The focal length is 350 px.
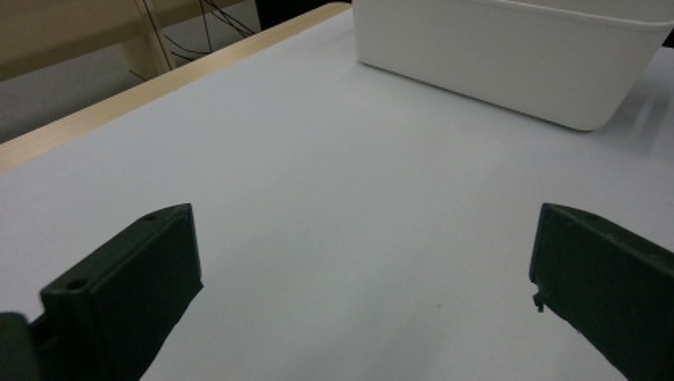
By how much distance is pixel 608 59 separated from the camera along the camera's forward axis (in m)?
0.258

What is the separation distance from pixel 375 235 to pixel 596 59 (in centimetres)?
21.9

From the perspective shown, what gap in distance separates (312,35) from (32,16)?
130.0 cm

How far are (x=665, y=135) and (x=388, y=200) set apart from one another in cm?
26.1

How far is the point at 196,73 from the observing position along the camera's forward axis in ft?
1.515

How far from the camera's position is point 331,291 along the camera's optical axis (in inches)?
8.20

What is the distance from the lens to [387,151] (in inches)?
11.87

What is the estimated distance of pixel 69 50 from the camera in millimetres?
1320

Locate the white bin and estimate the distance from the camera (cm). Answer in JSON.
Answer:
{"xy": [509, 54], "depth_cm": 29.9}

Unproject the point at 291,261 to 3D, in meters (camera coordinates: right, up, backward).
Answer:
(-0.029, -0.046, -0.224)

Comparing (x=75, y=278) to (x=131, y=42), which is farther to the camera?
(x=131, y=42)

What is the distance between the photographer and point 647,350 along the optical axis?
0.206ft

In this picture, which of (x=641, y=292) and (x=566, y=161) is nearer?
(x=641, y=292)

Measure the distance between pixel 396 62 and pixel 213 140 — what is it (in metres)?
0.212

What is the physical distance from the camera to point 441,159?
0.955ft

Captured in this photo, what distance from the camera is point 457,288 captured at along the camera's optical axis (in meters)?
0.207

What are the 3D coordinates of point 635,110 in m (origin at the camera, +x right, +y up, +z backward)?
(0.290, 0.078, -0.333)

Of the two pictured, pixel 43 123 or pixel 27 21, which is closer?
pixel 27 21
